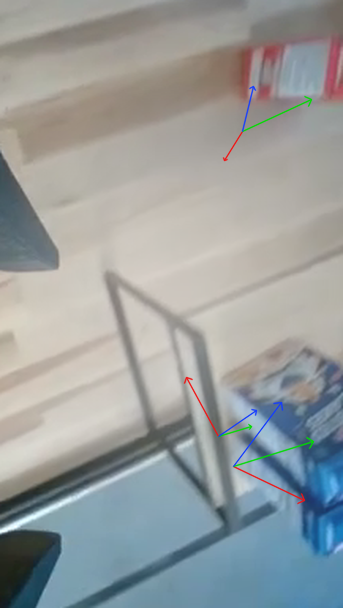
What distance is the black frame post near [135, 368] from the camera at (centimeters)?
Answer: 55.3 cm
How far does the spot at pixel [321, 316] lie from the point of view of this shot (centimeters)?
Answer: 44.3 cm
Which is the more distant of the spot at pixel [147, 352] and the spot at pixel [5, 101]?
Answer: The spot at pixel [147, 352]
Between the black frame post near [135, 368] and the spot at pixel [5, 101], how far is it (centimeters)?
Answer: 28.4 cm
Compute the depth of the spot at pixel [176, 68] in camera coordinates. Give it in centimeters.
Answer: 47.4 cm
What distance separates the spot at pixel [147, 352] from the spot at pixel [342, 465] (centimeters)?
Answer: 27.6 cm
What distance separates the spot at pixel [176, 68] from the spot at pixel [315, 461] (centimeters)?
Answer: 35.2 cm
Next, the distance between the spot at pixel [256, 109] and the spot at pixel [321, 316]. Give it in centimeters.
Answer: 21.6 cm
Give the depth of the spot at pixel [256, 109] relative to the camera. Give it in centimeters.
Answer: 52.2 cm
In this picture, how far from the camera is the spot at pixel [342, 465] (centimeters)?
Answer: 31.6 cm
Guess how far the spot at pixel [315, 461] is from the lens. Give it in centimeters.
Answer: 31.9 cm
